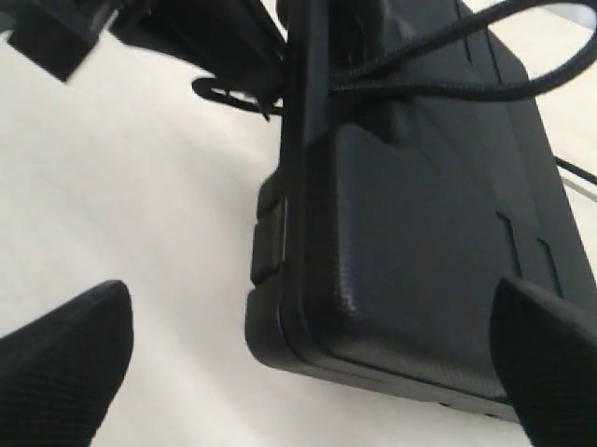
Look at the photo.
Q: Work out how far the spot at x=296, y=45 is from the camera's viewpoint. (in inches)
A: 7.7
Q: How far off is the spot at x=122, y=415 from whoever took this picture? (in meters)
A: 0.095
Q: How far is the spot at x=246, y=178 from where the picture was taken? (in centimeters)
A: 37.2
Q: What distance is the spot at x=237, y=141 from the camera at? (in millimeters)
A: 397
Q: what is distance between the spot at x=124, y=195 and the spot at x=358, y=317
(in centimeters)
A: 29.5
